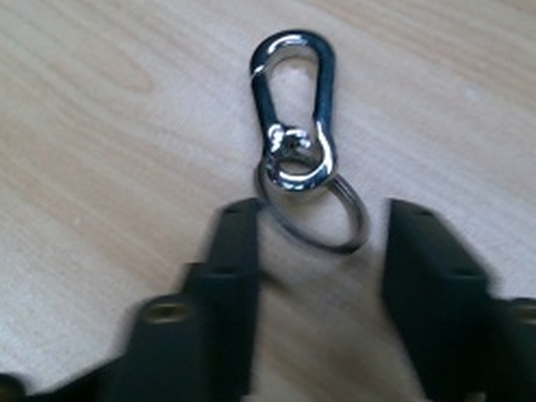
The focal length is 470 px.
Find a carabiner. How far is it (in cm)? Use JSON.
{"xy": [296, 42], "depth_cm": 13.1}
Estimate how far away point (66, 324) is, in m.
0.108
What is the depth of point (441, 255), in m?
0.076
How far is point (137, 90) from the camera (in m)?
0.128
